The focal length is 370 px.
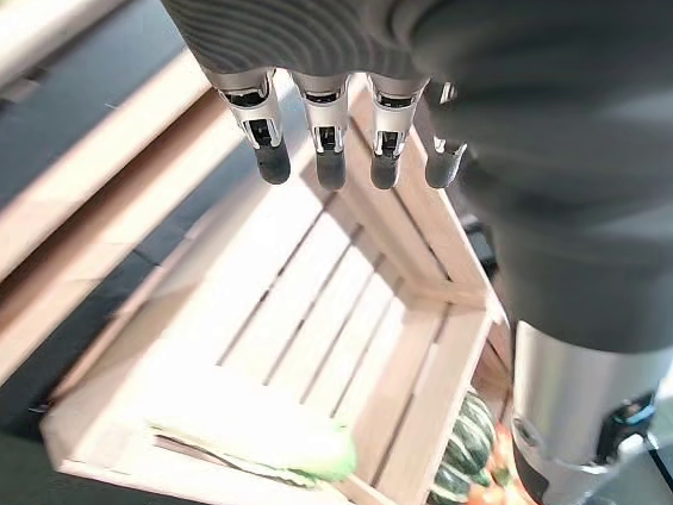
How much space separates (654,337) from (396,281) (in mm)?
475

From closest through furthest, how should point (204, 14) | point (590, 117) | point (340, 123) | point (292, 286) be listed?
point (590, 117) → point (204, 14) → point (340, 123) → point (292, 286)

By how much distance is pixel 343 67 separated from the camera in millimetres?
72

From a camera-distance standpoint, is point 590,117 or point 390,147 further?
point 390,147

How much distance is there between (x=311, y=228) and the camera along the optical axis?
1.423 feet

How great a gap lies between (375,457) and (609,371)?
43.9 cm

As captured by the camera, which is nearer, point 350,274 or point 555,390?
point 555,390

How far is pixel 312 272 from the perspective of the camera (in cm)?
44.3

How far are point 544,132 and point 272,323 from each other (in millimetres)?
388

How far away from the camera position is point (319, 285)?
0.45 meters

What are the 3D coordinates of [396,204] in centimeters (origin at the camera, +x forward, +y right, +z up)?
(45.2, 7.3, 5.8)

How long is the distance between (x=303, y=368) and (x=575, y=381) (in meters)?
0.39

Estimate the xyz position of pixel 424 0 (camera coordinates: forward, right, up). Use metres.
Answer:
(0.046, 0.011, 0.031)

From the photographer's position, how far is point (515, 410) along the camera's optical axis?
0.283 ft

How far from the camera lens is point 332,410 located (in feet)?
1.54

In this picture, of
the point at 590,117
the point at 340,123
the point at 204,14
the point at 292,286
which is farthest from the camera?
the point at 292,286

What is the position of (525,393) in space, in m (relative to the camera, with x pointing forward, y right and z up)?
(0.079, 0.042, -0.031)

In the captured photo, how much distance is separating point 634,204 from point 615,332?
0.99 inches

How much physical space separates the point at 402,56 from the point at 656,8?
0.04m

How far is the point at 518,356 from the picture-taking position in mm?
77

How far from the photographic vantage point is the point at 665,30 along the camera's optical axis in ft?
0.12

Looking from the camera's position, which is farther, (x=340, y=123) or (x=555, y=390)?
(x=340, y=123)

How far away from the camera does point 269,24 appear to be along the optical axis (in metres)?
0.06
